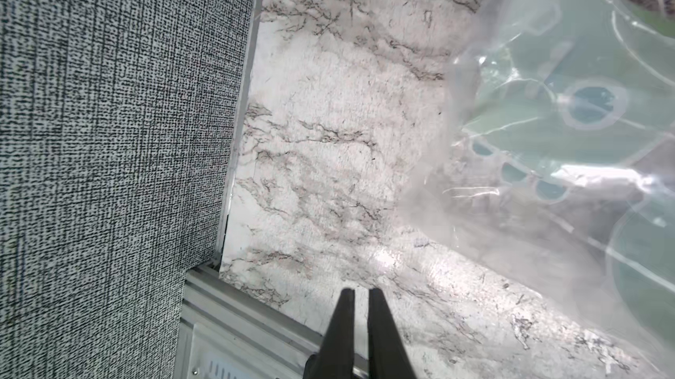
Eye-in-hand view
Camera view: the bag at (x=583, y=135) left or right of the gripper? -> right
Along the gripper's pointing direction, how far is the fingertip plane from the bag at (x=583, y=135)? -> 5.5 in
